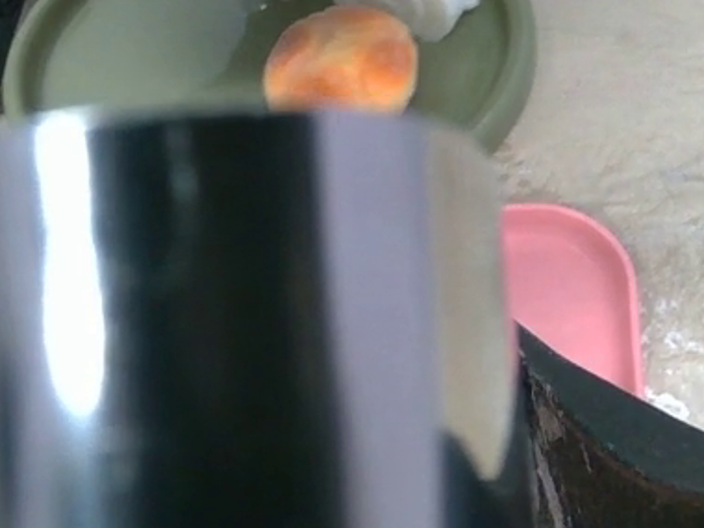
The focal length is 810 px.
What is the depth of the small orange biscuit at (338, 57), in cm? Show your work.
True size: about 5.9 cm
Opposite edges: (270, 55), (416, 60)
Apparent size = sqrt((416 - 270)^2 + (60 - 55)^2) = 146 px
Depth = focal length * true size / apparent size = 810 * 5.9 / 146 = 32.7 cm
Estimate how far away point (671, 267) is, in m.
0.289
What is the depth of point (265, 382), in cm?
7.5
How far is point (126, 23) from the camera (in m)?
0.417
